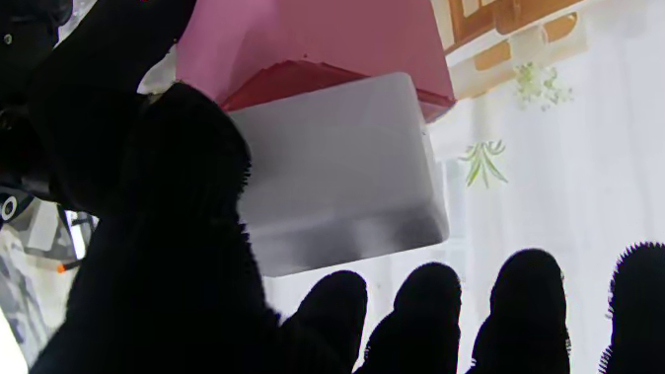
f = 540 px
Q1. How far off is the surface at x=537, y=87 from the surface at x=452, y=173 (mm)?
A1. Best guess: 158 millimeters.

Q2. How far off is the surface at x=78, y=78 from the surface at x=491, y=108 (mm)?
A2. Best guess: 488 millimeters.

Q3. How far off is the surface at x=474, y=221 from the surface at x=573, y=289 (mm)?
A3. Best guess: 142 millimeters.

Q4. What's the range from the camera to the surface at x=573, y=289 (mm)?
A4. The surface at x=573, y=289 sits about 480 millimeters away.

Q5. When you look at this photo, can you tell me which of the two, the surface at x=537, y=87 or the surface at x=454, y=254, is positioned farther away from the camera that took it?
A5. The surface at x=454, y=254 is further away.

